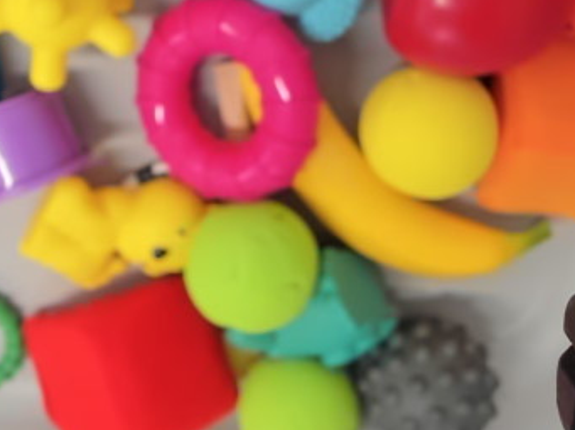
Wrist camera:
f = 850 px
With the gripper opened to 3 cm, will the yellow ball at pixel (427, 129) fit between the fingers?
No
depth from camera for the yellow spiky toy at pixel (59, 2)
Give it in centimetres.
Approx. 34 cm
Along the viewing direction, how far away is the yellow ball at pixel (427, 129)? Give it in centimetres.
Approx. 37 cm
